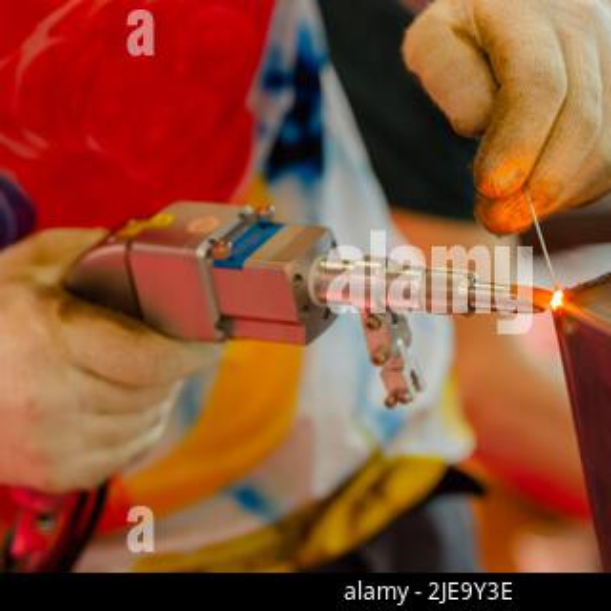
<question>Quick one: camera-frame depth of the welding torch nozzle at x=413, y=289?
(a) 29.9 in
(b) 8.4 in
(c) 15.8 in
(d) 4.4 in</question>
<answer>a</answer>
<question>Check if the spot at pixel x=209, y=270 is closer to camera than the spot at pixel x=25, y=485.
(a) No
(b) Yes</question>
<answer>b</answer>
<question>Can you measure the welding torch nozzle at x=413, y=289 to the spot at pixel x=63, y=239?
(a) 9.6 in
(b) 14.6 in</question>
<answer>a</answer>
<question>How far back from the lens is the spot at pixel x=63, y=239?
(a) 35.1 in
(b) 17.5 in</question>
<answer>a</answer>
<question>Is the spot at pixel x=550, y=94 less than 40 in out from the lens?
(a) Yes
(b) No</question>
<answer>a</answer>
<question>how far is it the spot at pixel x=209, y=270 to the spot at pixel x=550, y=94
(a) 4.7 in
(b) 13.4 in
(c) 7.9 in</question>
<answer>c</answer>
